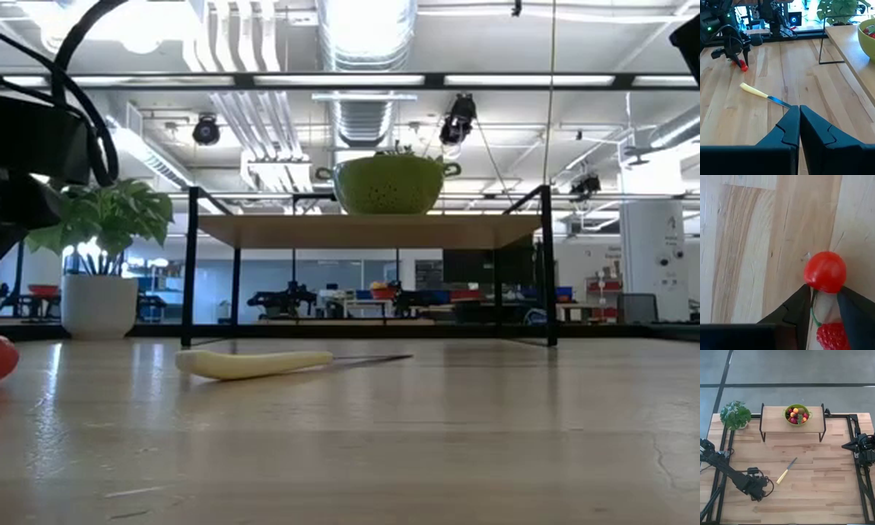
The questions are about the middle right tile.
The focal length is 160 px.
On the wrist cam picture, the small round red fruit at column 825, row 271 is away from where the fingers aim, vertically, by 2.0 centimetres up.
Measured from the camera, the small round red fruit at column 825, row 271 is 9.1 centimetres away.
